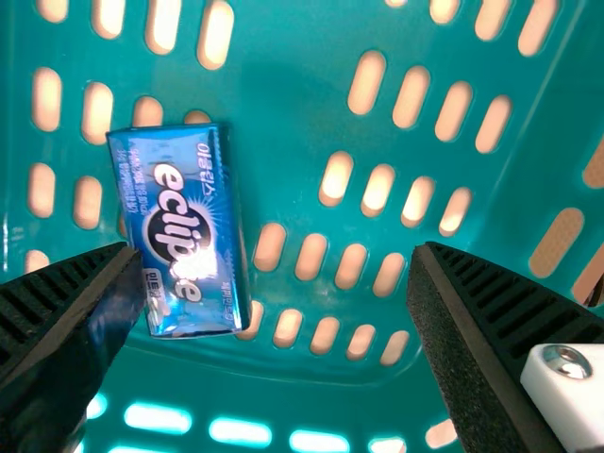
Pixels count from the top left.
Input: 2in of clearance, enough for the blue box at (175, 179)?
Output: Yep.
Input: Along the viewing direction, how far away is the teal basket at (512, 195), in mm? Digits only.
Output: 146
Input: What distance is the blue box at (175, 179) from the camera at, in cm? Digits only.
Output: 11.5
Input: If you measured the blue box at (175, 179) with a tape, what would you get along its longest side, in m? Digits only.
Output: 0.072
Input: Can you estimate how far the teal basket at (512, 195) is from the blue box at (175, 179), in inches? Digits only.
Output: 5.0
